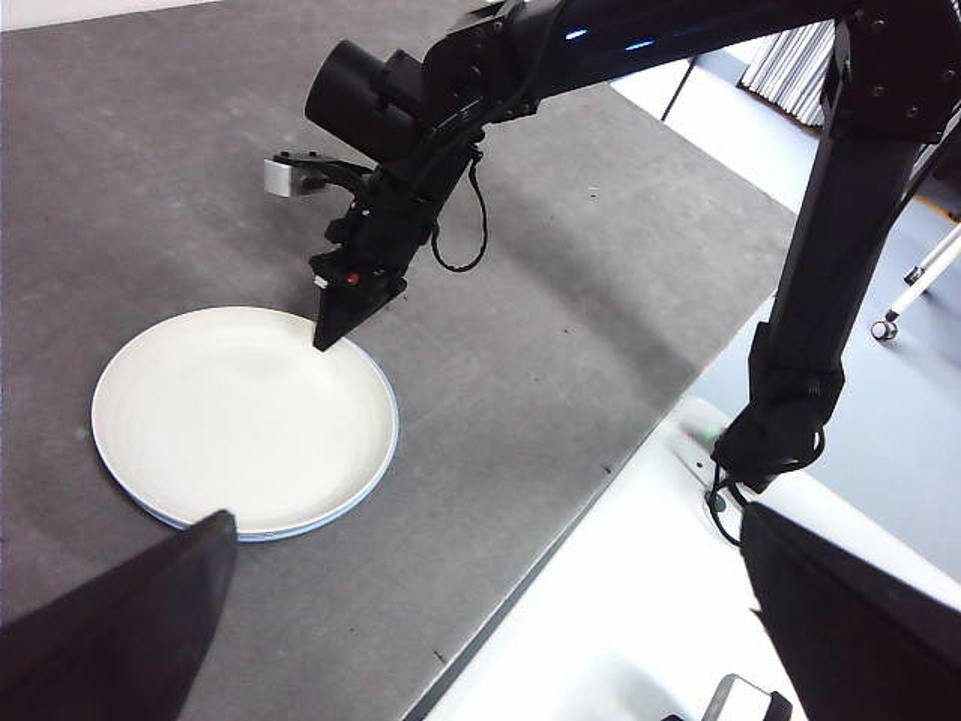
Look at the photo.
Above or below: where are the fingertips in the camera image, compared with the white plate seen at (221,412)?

below

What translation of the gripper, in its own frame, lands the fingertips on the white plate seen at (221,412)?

left by 0.205 m / down by 0.145 m / forward by 0.364 m

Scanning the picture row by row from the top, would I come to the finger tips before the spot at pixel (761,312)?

no

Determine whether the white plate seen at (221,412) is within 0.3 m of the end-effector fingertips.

no

